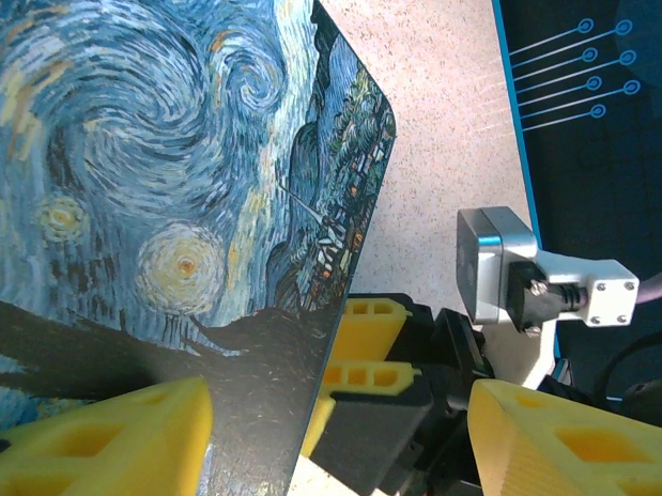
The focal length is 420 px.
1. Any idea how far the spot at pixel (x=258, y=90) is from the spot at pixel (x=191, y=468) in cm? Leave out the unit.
10.1
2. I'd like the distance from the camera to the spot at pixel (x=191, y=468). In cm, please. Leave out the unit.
8.4
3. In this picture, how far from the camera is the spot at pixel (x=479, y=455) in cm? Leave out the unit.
8.7
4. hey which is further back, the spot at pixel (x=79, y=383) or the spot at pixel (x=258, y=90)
spot at pixel (x=258, y=90)
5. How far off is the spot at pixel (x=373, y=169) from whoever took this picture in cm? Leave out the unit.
16.7
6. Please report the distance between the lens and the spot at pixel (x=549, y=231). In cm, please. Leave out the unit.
63.1
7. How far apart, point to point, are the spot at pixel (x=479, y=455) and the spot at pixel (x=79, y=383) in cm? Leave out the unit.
8.4
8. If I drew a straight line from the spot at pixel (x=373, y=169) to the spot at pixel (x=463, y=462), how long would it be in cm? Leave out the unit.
12.5
